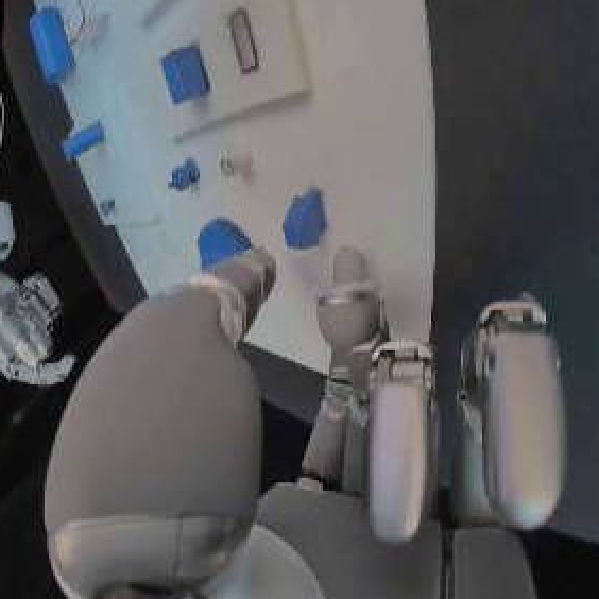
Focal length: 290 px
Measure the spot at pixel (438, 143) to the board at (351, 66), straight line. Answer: The straight-line distance between the spot at pixel (438, 143) and the board at (351, 66) is 4.2 centimetres.
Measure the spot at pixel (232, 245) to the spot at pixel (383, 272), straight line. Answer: The straight-line distance between the spot at pixel (232, 245) and the spot at pixel (383, 272) is 9.9 centimetres.
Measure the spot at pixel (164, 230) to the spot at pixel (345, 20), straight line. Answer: The straight-line distance between the spot at pixel (164, 230) and the spot at pixel (345, 20) is 22.1 centimetres.
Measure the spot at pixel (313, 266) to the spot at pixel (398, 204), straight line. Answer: The straight-line distance between the spot at pixel (313, 266) and the spot at pixel (398, 204) is 6.5 centimetres.
